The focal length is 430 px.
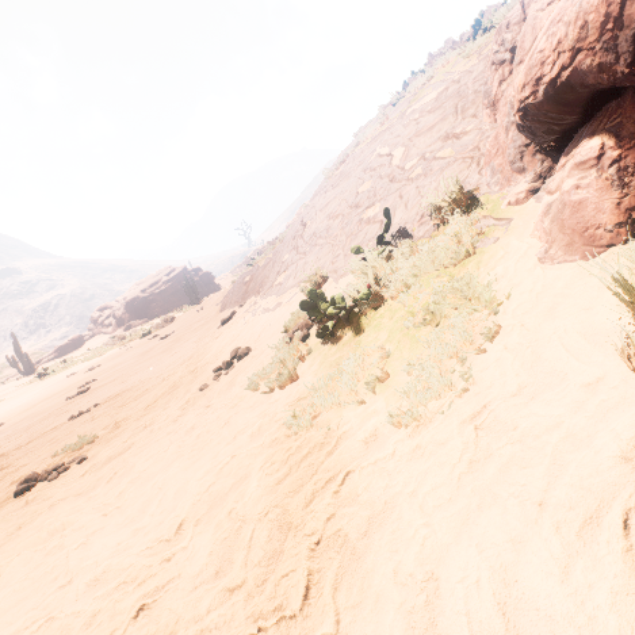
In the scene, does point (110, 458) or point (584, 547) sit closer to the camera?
point (584, 547)

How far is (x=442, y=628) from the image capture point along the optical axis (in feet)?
5.13

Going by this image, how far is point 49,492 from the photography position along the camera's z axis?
17.0 ft

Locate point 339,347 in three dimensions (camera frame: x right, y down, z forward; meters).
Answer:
(0.22, 0.27, 4.30)

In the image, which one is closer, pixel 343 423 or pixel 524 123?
pixel 343 423

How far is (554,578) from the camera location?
4.79 ft

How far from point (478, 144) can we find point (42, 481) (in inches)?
273

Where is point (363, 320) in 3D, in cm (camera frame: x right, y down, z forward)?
(48, 1, 443)

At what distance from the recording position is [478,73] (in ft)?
23.2

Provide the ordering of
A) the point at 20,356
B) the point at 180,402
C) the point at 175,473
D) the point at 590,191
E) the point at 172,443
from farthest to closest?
the point at 20,356 > the point at 180,402 > the point at 172,443 > the point at 175,473 > the point at 590,191

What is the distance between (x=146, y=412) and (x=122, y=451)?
1361mm

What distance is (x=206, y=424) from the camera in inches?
186

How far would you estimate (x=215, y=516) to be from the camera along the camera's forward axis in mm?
3021

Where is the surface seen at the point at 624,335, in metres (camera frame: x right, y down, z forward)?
(1.55, 0.08, 2.14)

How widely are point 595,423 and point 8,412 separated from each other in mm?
17787

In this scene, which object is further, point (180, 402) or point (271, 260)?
point (271, 260)

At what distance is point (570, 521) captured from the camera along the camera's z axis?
5.18 ft

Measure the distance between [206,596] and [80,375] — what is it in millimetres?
17250

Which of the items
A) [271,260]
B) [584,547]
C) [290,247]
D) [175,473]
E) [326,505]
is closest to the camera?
[584,547]

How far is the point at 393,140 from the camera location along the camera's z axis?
836cm

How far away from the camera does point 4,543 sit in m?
4.29

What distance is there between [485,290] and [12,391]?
2815 cm

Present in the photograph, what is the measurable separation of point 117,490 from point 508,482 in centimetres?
369
